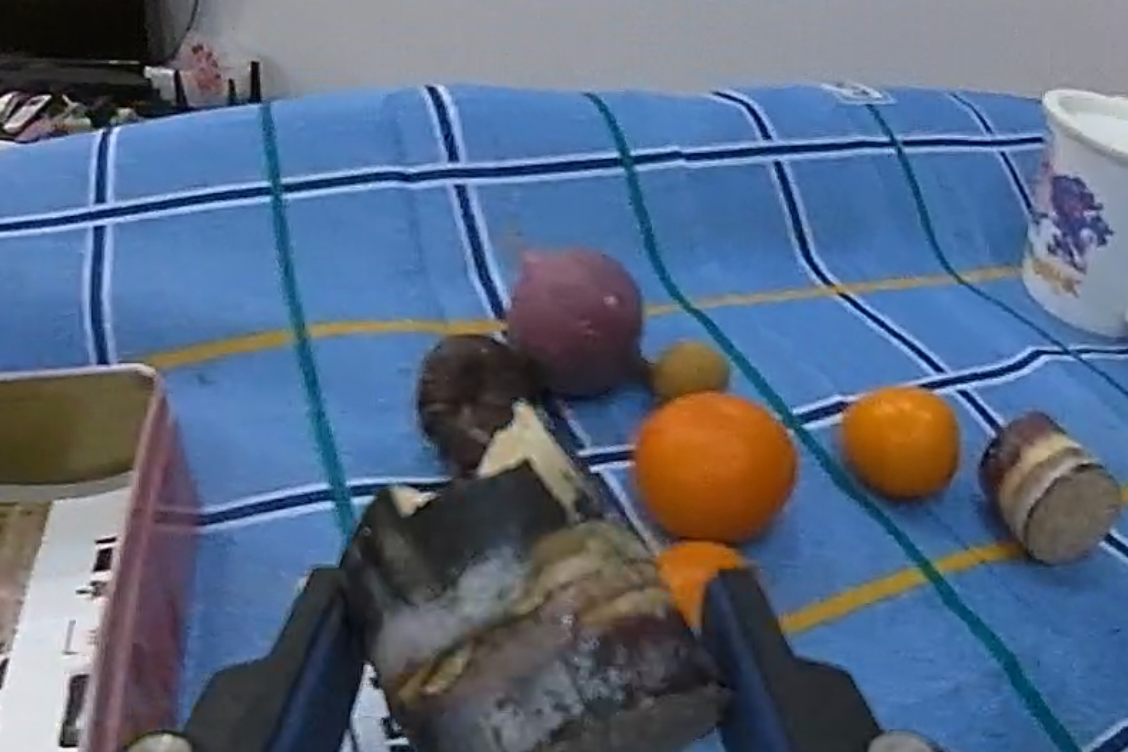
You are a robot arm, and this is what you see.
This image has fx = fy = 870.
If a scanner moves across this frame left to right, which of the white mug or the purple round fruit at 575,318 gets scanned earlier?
The purple round fruit.
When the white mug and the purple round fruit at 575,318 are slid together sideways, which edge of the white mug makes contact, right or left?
Left.
